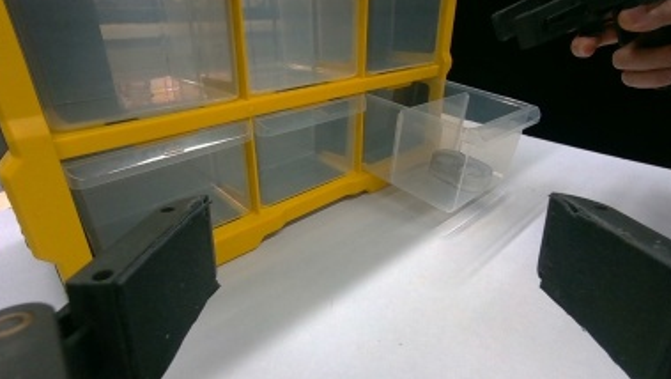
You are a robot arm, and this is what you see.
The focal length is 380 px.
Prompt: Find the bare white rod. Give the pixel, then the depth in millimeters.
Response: This photo doesn't show any bare white rod.

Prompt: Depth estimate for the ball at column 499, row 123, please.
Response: I can't answer that: there isn't a ball in the photo.

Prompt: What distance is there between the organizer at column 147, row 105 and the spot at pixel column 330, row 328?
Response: 179 millimetres or so.

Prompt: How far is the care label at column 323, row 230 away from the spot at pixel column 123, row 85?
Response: This photo doesn't show any care label.

